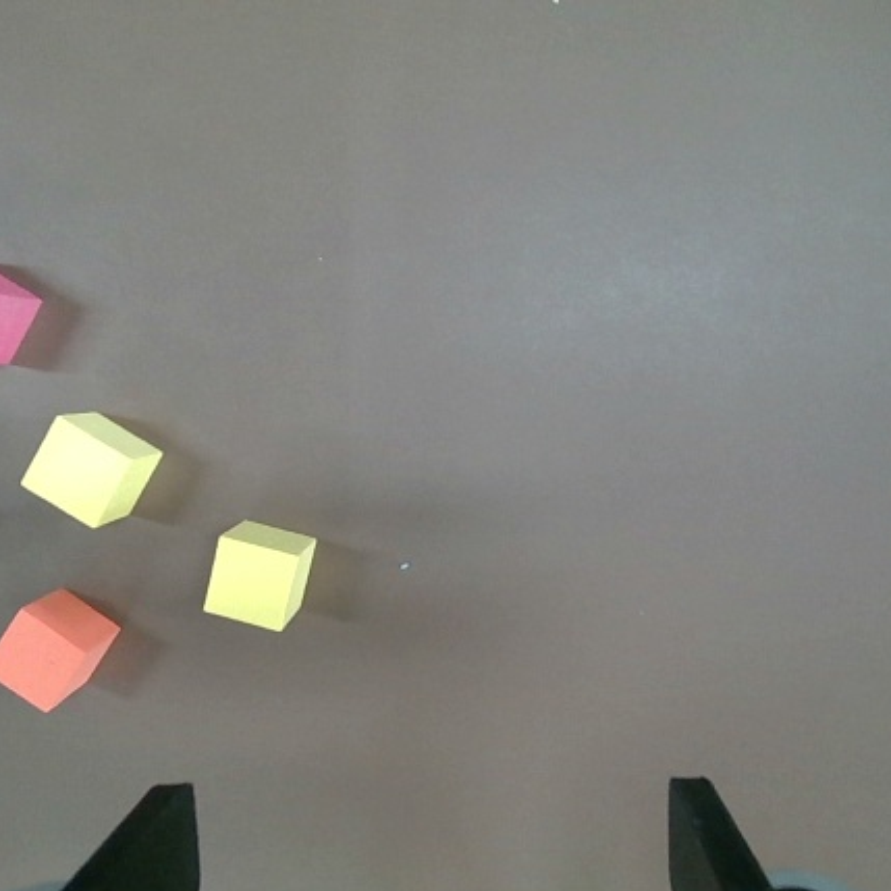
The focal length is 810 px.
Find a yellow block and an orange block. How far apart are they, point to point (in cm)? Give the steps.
Yellow block: at (92, 468), depth ≈ 58.5 cm
Orange block: at (59, 638), depth ≈ 60.9 cm
Difference across the image ≈ 13.4 cm
Depth difference = 60.9 − 58.5 = 2.4 cm
Distance = √(difference across the image² + depth difference²) = √(13.4² + 2.4²) = 13.6 cm
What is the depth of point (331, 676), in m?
0.669
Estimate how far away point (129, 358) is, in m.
0.630
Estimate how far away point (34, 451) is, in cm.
64.6
